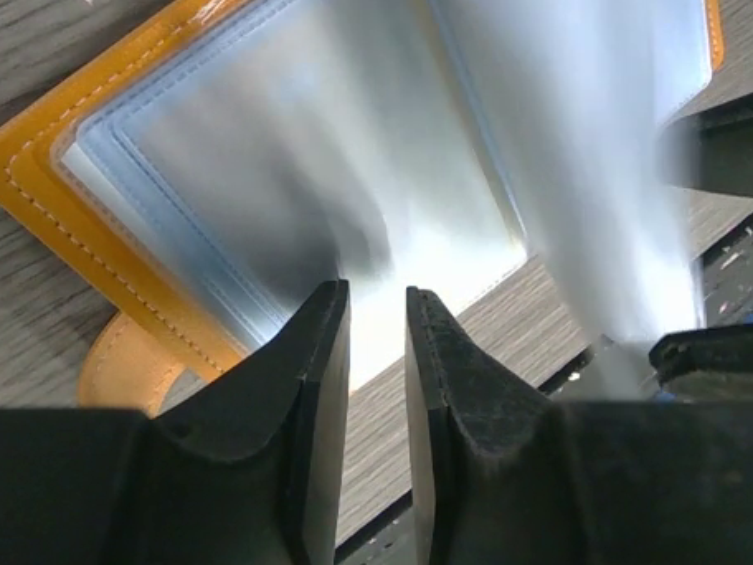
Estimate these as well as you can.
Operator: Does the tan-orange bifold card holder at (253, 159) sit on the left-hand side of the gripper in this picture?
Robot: Yes.
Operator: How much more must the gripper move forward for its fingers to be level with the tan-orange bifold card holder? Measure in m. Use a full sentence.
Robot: Ignoring sideways offset, the tan-orange bifold card holder is ahead of the fingertips along the tool axis by 0.006 m.
